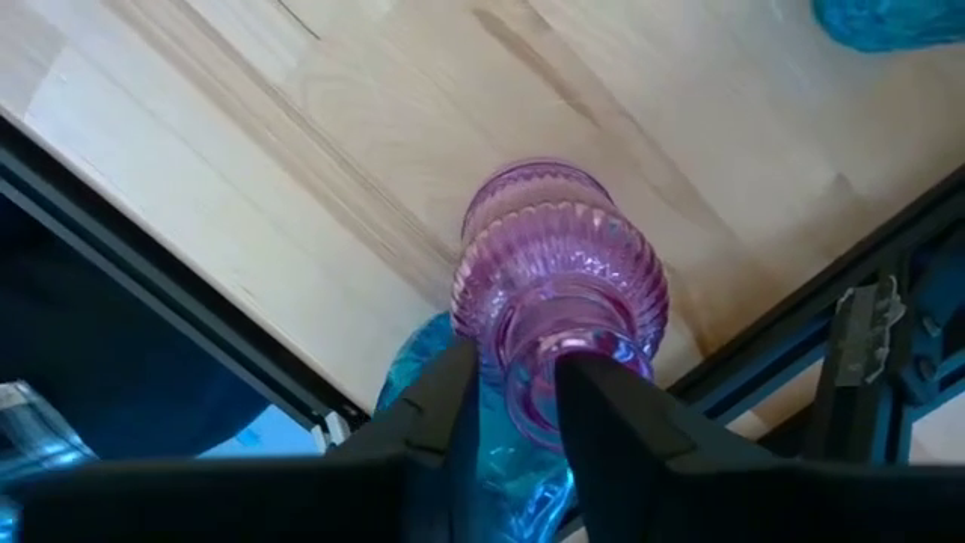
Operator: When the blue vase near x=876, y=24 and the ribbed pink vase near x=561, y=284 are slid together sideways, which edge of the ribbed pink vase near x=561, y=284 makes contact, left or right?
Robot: Right
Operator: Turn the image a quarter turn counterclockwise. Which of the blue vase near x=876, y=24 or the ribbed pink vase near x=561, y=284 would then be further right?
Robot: The ribbed pink vase
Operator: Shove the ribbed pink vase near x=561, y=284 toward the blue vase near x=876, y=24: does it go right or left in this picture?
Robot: Right
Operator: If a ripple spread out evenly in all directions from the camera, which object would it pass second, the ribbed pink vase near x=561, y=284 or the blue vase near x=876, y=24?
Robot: The blue vase
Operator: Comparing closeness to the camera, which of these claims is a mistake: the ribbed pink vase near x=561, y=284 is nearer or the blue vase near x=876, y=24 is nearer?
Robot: The blue vase is nearer
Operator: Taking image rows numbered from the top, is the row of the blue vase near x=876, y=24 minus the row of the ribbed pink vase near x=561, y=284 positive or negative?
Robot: Negative
